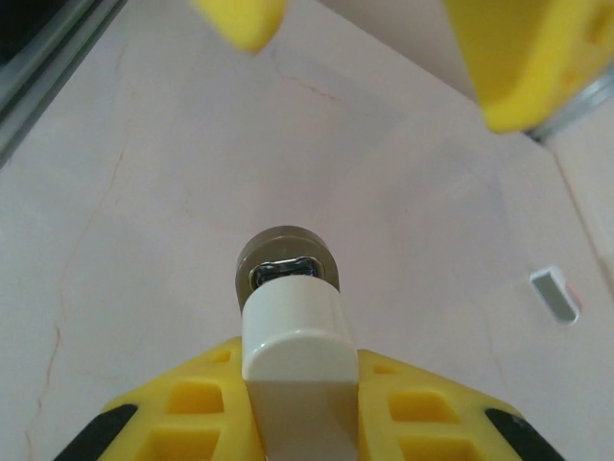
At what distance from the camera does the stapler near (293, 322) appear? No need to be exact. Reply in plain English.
Somewhere near 66mm.
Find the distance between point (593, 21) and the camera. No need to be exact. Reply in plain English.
Maybe 91mm.
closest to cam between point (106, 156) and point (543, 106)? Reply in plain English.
Going with point (543, 106).
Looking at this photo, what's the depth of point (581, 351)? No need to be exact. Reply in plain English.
Roughly 432mm from the viewpoint.
